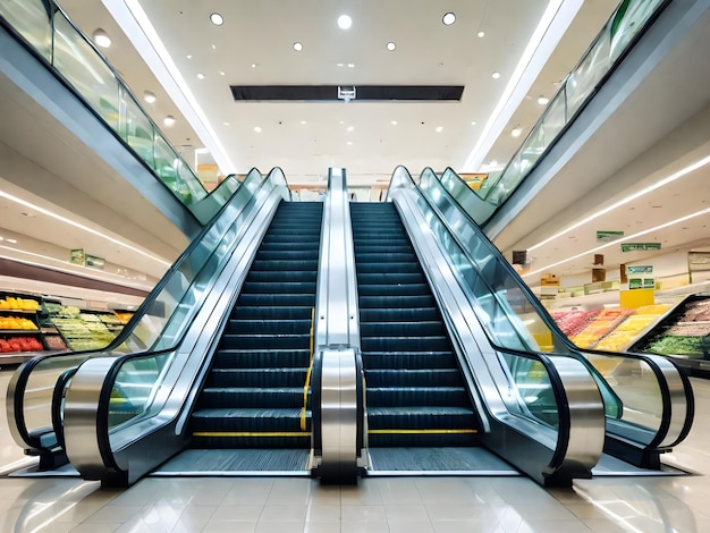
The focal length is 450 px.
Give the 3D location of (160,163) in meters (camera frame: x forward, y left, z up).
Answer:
(7.89, 3.43, 1.81)

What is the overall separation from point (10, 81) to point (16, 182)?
2.63 m

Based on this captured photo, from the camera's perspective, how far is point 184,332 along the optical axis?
441 cm

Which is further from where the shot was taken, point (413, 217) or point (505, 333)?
point (413, 217)

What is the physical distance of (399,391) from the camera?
13.9ft

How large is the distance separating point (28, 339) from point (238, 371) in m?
9.91

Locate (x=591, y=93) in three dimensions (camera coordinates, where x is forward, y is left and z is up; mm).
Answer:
(6359, -3364, 2460)

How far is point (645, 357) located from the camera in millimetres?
3457

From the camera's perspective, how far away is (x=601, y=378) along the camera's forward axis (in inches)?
142

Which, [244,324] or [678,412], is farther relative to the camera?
[244,324]

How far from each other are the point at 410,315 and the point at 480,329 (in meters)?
1.02

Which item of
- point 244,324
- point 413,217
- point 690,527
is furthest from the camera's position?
point 413,217

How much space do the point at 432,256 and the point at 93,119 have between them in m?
4.98

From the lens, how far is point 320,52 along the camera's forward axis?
39.0 ft

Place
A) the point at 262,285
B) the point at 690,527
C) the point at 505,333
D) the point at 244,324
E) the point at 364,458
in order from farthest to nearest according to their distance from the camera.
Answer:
the point at 262,285 → the point at 244,324 → the point at 505,333 → the point at 364,458 → the point at 690,527

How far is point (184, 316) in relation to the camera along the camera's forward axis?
183 inches

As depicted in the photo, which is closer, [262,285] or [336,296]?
[336,296]

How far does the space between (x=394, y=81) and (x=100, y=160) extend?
31.0 ft

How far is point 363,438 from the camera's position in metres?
3.16

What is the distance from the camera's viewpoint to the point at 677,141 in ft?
20.0

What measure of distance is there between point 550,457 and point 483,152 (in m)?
16.0

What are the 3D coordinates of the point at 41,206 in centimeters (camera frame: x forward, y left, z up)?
(880, 618, 117)

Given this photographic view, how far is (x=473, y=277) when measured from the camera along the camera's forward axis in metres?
5.37
